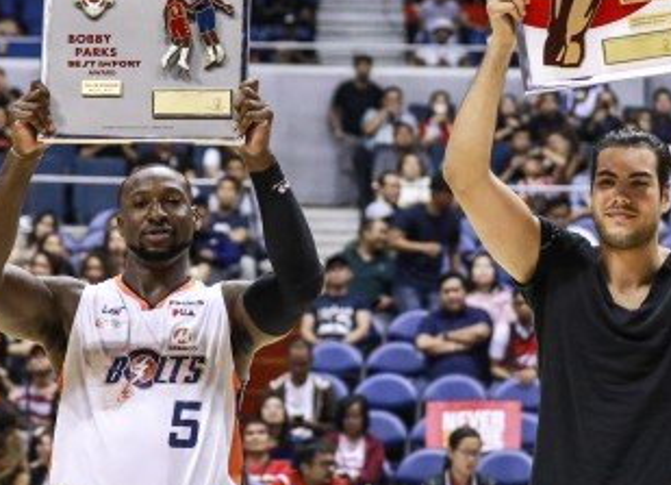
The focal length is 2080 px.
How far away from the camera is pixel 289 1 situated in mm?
23581

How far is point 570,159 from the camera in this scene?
61.1 ft

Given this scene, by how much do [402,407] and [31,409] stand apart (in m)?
2.67

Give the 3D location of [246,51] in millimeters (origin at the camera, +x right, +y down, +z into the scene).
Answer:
(-241, -519, 5717)

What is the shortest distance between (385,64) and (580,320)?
18565 millimetres

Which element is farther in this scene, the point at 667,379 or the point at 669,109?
the point at 669,109

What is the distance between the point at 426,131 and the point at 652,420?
15.0 m

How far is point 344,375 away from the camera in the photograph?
51.3 feet

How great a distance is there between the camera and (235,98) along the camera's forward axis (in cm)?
556

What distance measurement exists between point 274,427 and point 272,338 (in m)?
8.18

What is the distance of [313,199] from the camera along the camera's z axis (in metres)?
22.2

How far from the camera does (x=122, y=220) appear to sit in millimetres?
5549

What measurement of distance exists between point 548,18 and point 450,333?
10.0 metres

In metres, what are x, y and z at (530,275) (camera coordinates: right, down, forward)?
(0.48, 0.08, 5.13)

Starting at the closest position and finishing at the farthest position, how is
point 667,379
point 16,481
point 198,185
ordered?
1. point 667,379
2. point 16,481
3. point 198,185

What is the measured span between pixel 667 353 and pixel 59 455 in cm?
163

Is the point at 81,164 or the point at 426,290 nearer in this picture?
the point at 426,290

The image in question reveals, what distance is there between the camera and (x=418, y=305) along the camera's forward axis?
16.9m

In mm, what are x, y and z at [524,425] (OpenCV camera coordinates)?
(1291, 1246, 14143)

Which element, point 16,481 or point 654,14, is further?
point 16,481

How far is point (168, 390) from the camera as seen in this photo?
17.8 feet

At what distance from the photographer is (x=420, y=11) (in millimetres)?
23219

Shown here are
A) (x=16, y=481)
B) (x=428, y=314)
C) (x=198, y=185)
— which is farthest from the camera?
(x=198, y=185)
